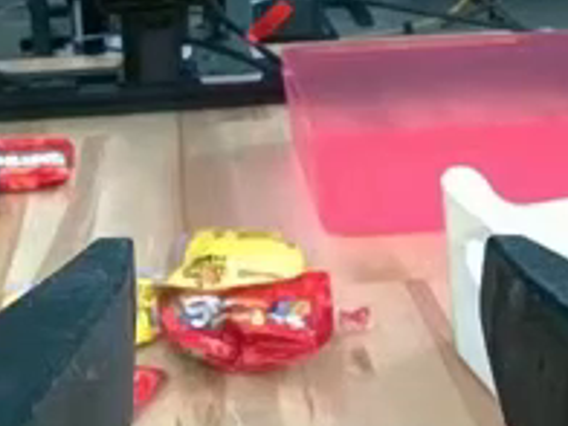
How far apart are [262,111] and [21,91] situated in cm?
19.2

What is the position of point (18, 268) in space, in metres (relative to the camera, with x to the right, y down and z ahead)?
(-0.145, 0.029, 0.513)

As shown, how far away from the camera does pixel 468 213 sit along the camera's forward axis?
1.265 ft

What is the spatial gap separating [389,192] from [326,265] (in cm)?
5.7

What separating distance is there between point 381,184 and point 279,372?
148 millimetres

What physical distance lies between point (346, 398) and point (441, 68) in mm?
354

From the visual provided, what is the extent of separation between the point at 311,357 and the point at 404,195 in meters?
0.136

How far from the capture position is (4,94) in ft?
2.414

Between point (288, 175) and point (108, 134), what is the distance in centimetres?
16.0

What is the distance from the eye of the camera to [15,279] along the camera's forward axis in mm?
503

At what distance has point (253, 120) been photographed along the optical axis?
2.383 ft

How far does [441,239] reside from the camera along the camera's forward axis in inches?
21.26

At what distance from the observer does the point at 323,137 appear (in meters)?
0.514

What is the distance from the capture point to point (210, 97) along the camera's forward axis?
2.473ft

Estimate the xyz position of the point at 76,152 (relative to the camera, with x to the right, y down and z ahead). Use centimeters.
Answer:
(-15.0, -4.5, 67.5)

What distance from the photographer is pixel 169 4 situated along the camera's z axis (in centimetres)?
72.6

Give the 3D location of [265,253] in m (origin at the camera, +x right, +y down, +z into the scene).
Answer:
(-0.010, 0.020, 0.491)

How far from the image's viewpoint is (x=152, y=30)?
736mm
